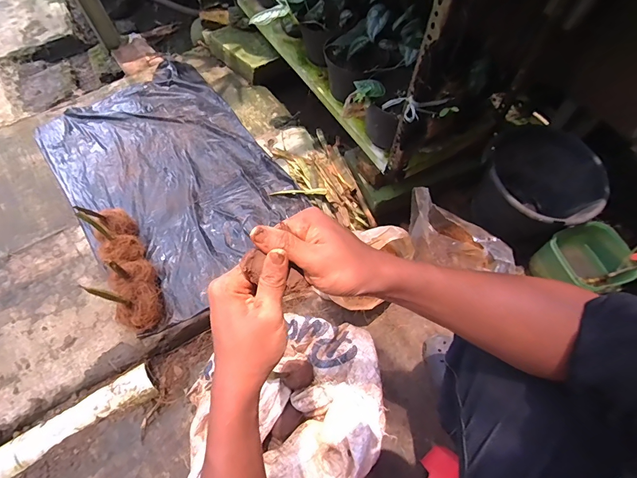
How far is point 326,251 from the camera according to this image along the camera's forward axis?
314 mm

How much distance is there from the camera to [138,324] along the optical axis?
847mm

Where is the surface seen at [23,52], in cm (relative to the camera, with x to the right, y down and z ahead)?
(-118.0, -74.4, 141.8)

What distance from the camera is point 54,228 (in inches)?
40.81

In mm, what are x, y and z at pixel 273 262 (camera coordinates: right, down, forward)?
(-39, 21, 308)

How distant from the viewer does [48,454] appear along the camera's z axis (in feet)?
2.62

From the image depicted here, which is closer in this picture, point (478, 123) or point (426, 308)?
point (426, 308)

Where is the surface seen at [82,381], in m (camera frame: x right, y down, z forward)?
(-0.569, 0.344, 0.855)

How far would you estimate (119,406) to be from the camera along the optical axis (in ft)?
2.75

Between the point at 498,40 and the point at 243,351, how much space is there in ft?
3.47

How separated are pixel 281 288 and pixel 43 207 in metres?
1.11

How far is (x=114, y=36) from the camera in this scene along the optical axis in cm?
138.8

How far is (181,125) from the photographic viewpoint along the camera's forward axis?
1.21 m

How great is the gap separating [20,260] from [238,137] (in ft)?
2.35

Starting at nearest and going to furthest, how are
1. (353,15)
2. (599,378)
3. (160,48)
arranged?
1. (599,378)
2. (353,15)
3. (160,48)

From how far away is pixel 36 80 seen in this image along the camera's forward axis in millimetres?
1368

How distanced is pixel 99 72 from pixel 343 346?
1397mm

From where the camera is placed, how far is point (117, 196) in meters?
1.08

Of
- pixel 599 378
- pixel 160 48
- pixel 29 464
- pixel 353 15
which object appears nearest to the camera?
pixel 599 378

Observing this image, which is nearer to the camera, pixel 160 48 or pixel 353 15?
pixel 353 15

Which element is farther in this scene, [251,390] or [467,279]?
[467,279]

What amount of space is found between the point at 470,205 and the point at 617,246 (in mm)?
352

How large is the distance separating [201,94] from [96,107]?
37.3cm
